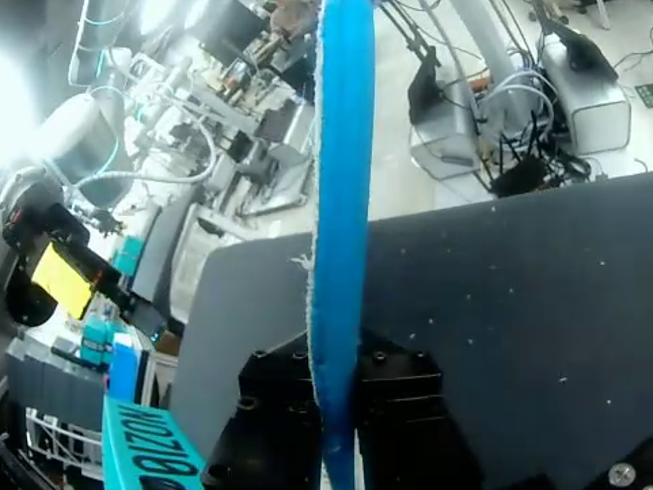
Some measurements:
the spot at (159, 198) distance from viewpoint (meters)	4.14
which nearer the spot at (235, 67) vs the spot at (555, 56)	spot at (555, 56)
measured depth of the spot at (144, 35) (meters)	3.43
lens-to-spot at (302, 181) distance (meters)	1.84
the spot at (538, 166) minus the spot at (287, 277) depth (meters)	0.34
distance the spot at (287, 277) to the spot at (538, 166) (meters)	0.85
